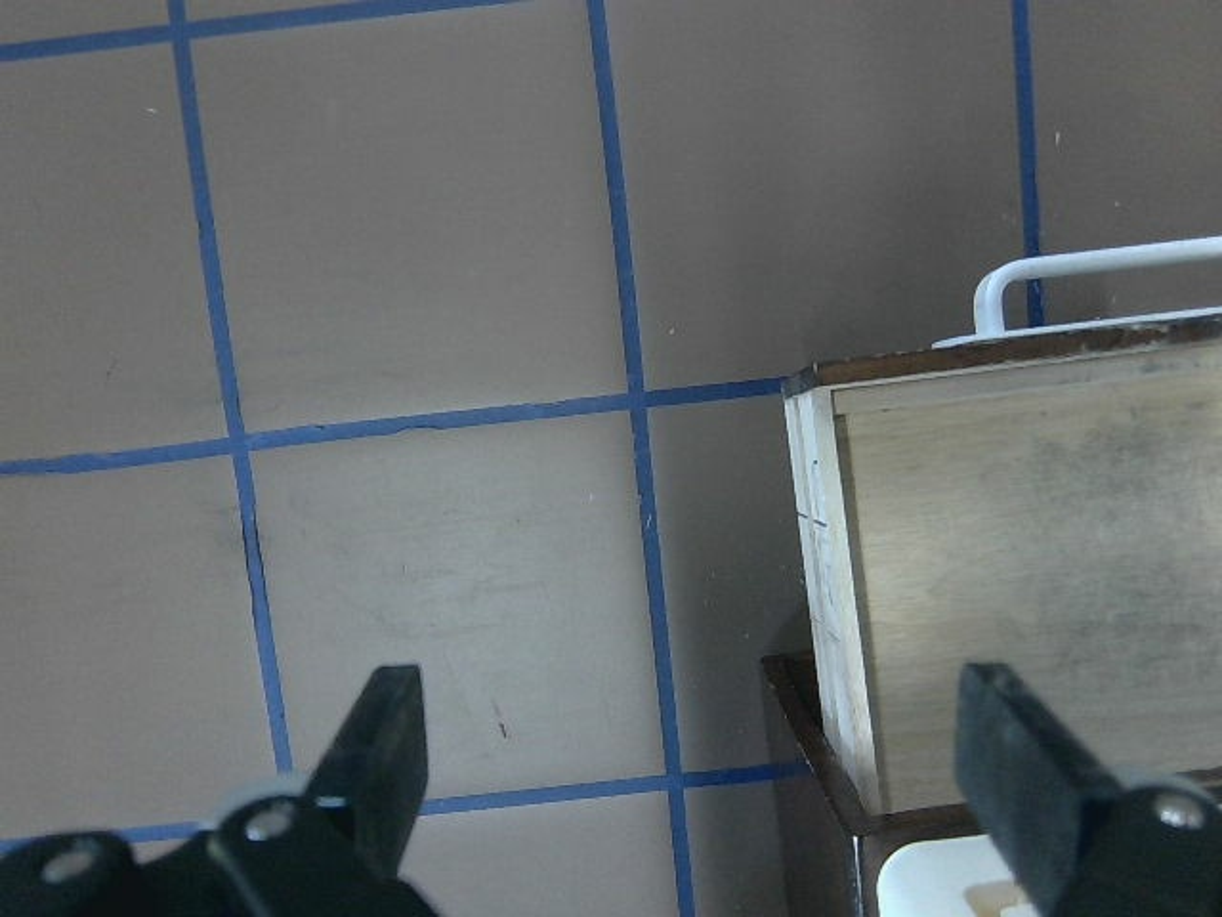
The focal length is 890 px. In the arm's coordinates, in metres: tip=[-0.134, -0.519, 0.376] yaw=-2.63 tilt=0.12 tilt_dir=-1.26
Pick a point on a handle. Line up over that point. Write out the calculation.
Handle: pixel (1190, 249)
Going straight down, the gripper lands at: (645, 468)
Gap right in the picture ≈ 0.228 m
Gap up in the picture ≈ 0.104 m
Picture right, in the arm's axes = (cos(yaw), sin(yaw)) = (cos(-2.63), sin(-2.63)) = (-0.872, -0.490)
Picture up, in the arm's axes = (-sin(yaw), cos(yaw)) = (0.490, -0.872)
Move = gap right * picture right + gap up * picture up = 0.228 * (-0.872, -0.490) + 0.104 * (0.490, -0.872) = (-0.148, -0.202) m
New position = tip + move = (-0.134, -0.519) + (-0.148, -0.202) = (-0.282, -0.721) m
Length of the move = sqrt((-0.148)^2 + (-0.202)^2) = 0.250 m
Lined up before moving (within 0.02 m)? 0.250 >= 0.02, so no
